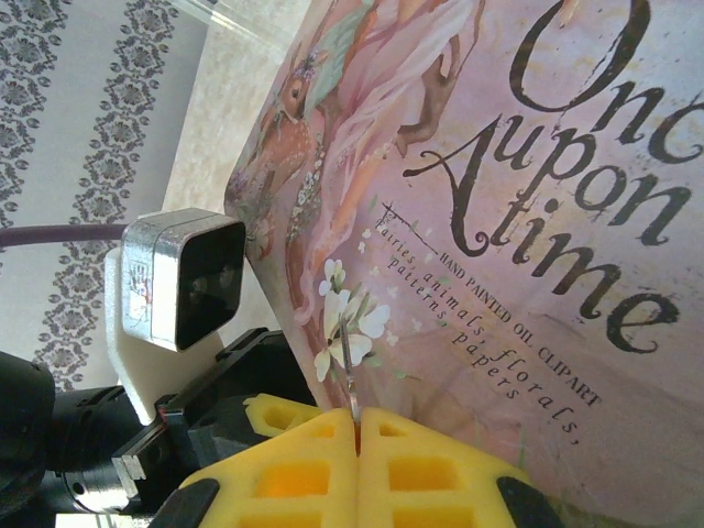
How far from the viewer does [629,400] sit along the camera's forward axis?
0.067 metres

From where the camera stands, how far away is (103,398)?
0.615 ft

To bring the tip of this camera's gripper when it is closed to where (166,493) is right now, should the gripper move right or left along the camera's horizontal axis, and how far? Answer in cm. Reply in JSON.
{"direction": "left", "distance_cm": 6.2}

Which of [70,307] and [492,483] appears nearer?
[492,483]

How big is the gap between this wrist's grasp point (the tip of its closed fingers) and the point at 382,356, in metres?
0.023

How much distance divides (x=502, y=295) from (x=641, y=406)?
0.030 metres

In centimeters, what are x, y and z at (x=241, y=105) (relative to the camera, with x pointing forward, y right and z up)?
(47.0, -12.1, 17.8)

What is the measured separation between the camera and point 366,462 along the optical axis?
6.8 cm

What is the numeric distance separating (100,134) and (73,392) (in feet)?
1.859

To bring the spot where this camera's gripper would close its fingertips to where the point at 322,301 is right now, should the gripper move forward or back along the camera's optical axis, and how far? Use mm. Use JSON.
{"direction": "forward", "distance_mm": 43}

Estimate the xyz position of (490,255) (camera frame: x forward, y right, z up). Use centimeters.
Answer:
(9.2, 2.9, 0.3)

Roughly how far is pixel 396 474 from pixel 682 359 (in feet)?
0.154

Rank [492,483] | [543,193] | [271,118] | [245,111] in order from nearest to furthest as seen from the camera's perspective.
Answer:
[492,483] → [543,193] → [271,118] → [245,111]

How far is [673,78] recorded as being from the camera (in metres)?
0.071

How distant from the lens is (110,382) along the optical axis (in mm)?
700

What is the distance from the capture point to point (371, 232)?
0.404 feet

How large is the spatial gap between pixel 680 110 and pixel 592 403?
50 millimetres

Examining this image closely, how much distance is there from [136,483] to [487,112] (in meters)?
0.149

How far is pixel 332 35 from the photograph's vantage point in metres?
0.160

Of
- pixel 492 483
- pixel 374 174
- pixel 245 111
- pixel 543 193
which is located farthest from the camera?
pixel 245 111

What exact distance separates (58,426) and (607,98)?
0.723ft

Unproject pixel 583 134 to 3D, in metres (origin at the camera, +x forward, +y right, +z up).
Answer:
(0.080, 0.043, 0.025)

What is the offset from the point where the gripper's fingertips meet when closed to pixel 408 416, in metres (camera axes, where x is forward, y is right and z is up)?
(0.009, 0.013, 0.000)

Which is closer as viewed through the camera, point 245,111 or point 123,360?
point 123,360

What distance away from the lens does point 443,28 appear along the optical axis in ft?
0.376

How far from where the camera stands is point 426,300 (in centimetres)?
10.3

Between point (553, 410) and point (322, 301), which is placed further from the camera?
point (322, 301)
